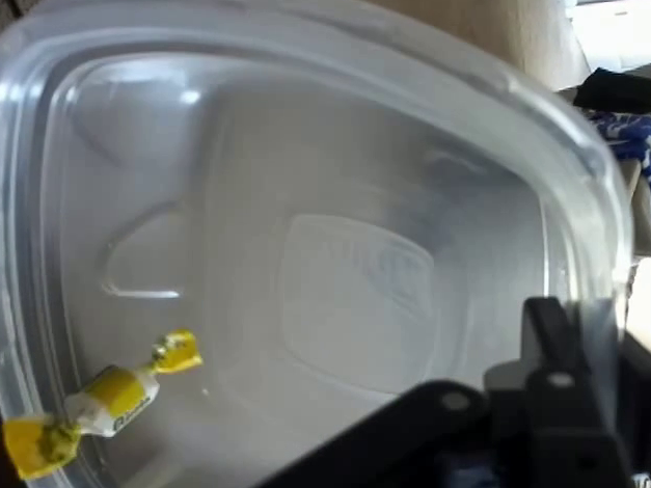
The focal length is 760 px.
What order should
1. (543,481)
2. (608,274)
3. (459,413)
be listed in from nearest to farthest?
(543,481)
(459,413)
(608,274)

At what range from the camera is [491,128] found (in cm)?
15.1

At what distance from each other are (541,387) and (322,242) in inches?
4.18

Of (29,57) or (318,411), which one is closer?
(29,57)

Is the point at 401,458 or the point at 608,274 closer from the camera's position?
the point at 401,458

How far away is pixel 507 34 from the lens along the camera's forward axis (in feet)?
11.758

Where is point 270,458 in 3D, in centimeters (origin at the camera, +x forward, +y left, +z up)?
(22.5, 1.6, -6.3)

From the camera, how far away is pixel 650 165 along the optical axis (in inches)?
100.03

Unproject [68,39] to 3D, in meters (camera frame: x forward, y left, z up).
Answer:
(0.180, 0.055, 0.044)

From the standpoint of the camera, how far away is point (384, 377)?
0.729ft

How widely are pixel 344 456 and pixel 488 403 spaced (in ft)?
0.089

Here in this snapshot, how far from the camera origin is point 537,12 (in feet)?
13.382

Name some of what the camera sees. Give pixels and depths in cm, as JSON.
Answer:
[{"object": "lunchbox", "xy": [331, 252], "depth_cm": 21.7}]

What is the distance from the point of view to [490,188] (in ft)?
0.618

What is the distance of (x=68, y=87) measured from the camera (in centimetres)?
19.3

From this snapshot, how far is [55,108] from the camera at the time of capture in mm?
195

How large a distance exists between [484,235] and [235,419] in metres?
0.092

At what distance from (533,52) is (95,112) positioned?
4087 mm
